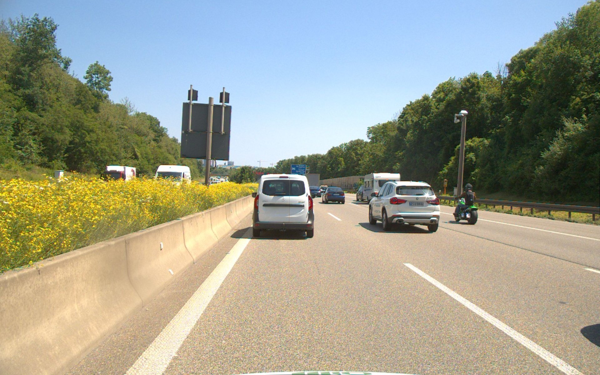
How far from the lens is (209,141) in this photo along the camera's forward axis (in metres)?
18.8

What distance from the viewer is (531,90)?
182ft

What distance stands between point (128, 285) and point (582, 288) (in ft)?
21.6

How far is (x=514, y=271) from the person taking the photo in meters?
9.27

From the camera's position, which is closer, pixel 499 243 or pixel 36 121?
pixel 499 243

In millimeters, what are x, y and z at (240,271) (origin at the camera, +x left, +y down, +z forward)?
(1132, 1461, 8863)

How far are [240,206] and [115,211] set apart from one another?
15823 millimetres

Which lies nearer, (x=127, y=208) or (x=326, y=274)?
(x=127, y=208)

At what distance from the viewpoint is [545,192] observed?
42198mm

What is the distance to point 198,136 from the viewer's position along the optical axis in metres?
19.0

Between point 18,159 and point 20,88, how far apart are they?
48.0 ft

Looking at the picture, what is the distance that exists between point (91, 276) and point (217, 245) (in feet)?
25.2

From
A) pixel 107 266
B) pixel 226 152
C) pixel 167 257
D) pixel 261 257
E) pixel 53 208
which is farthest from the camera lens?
pixel 226 152

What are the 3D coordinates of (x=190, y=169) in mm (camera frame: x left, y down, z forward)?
(8785, -1069, 38857)

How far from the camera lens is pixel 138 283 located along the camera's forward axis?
636 cm

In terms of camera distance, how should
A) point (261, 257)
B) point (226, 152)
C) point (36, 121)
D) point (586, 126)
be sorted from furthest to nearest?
point (36, 121) → point (586, 126) → point (226, 152) → point (261, 257)

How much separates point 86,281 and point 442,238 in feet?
38.6

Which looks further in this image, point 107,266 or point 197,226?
point 197,226

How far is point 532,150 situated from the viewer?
4642 centimetres

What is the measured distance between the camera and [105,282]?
17.3ft

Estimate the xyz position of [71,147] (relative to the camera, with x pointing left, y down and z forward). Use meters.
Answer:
(34.03, -5.18, 73.63)

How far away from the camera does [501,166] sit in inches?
2142

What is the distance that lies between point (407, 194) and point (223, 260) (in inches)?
328
